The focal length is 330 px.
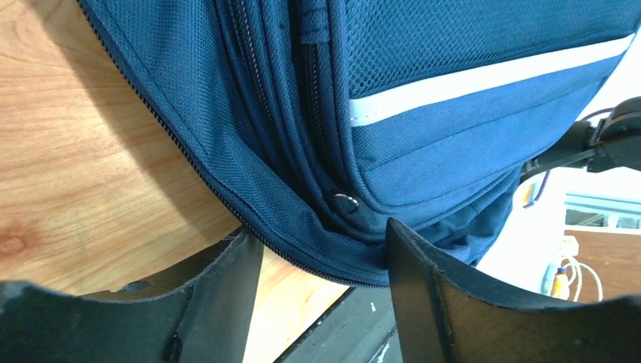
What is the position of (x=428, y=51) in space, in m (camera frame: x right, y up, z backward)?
(0.035, 0.046, -0.111)

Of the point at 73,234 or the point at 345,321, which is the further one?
the point at 345,321

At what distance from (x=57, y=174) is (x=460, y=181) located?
0.503 ft

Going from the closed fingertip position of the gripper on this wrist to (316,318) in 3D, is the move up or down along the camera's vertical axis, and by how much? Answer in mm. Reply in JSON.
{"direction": "down", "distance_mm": 61}

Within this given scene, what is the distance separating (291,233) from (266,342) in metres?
0.084

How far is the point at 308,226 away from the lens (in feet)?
0.392

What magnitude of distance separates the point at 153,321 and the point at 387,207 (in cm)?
9.2

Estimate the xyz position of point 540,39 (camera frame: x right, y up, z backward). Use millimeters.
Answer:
(97, 66, -147)

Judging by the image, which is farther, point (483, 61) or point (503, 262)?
point (503, 262)

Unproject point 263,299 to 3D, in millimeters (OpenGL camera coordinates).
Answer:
(-31, -57, -162)

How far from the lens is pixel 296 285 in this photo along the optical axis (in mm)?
176

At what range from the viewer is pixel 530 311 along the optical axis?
0.142ft

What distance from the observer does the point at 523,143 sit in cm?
18.0

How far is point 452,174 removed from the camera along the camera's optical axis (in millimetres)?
146

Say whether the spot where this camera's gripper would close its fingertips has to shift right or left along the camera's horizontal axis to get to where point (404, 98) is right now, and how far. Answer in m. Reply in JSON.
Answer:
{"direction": "right", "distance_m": 0.027}

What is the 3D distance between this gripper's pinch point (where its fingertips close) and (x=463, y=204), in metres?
0.084

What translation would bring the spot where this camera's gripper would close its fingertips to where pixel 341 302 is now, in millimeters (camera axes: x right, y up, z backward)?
(11, -57, -56)

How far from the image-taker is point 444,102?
123 millimetres

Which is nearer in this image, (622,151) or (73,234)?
(73,234)

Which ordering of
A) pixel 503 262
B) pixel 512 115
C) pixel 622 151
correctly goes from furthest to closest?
pixel 503 262, pixel 622 151, pixel 512 115

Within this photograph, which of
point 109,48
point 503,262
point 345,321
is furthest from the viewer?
point 503,262

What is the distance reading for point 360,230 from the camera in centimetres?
13.1

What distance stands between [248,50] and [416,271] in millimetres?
80

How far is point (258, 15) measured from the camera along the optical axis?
0.088 meters

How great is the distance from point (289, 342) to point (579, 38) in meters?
0.221

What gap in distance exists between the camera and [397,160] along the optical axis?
0.405 ft

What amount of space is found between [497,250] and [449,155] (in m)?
0.332
